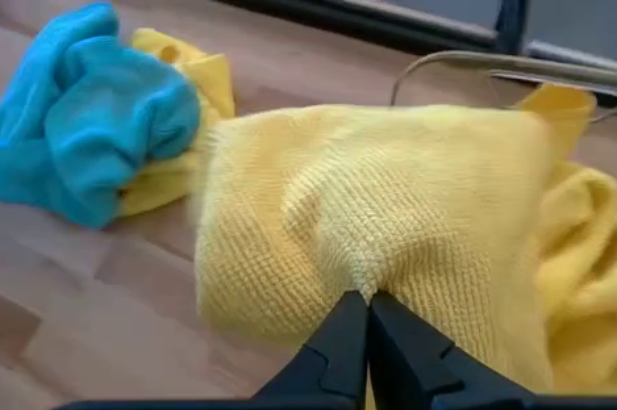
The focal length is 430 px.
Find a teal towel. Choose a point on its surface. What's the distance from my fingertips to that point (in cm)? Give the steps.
Where the fingertips would meet: pixel (370, 310), depth: about 10.9 cm
Teal towel: pixel (99, 107), depth: about 31.5 cm
Forward = object depth - fingertip depth = 31.5 - 10.9 = 20.6 cm
Right of the fingertips: about -18.1 cm
Down from the fingertips: about -11.6 cm
Straight-line distance = sqrt(forward^2 + right^2 + down^2) = sqrt(20.6^2 + (-18.1)^2 + (-11.6)^2) = 29.8 cm
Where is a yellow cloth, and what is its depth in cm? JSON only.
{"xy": [159, 183], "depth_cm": 33.4}
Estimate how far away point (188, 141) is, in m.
0.321
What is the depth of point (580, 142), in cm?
31.8
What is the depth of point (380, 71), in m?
0.358
